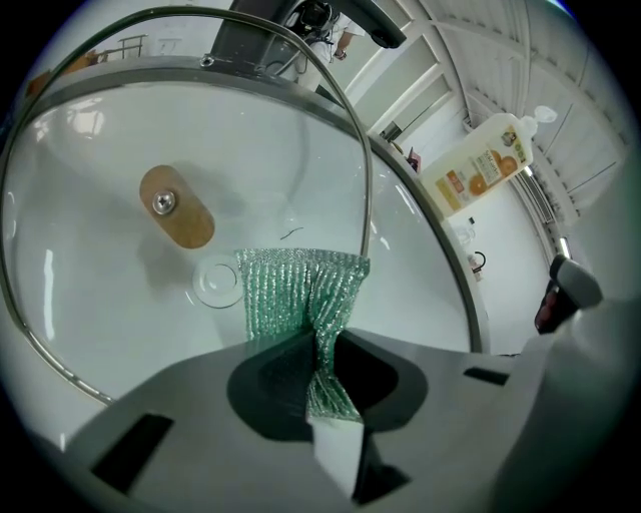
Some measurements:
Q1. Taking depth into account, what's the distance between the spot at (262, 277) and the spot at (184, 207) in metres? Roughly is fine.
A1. 0.07

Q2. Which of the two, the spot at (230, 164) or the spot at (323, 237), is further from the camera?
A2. spot at (323, 237)

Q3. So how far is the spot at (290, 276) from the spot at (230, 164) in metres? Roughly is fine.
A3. 0.12

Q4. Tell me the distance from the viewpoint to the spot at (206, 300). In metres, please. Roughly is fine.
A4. 0.13

